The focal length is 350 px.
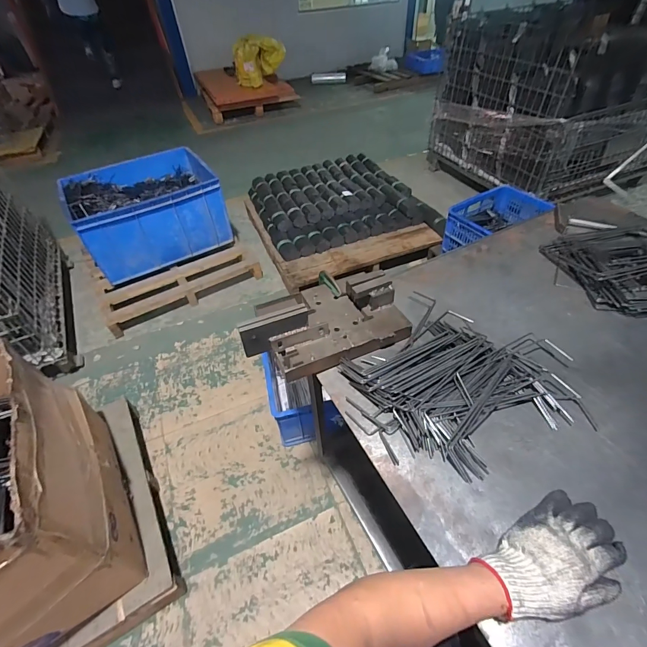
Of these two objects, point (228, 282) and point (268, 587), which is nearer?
point (268, 587)

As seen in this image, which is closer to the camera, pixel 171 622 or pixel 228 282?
pixel 171 622

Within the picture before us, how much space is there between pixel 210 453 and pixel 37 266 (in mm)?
1305

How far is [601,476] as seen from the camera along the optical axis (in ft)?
1.618

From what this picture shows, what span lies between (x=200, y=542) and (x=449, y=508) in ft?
3.070

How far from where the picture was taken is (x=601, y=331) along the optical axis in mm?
665

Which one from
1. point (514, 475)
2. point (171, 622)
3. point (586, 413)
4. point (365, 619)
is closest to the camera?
point (365, 619)

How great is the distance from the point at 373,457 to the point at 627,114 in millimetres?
2514

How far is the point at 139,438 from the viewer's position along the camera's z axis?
4.345ft

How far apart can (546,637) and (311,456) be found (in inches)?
36.56

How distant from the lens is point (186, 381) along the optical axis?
1531 millimetres

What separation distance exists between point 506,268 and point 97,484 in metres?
1.115

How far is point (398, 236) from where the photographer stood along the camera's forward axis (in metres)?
2.007

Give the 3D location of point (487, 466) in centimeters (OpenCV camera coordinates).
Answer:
(23.8, 20.7, 51.4)

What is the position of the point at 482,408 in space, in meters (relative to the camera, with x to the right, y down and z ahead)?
(0.250, 0.133, 0.557)

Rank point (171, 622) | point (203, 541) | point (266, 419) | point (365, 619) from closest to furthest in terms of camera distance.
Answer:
point (365, 619)
point (171, 622)
point (203, 541)
point (266, 419)

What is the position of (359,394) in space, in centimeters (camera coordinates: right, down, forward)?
(6.2, 12.3, 61.5)

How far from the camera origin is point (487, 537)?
45.8 centimetres

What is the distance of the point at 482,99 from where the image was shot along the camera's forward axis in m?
2.147

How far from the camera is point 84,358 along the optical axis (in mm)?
1669

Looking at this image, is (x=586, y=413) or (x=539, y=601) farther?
(x=586, y=413)

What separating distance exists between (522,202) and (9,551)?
2.085 metres

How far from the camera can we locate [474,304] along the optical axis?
72.9cm
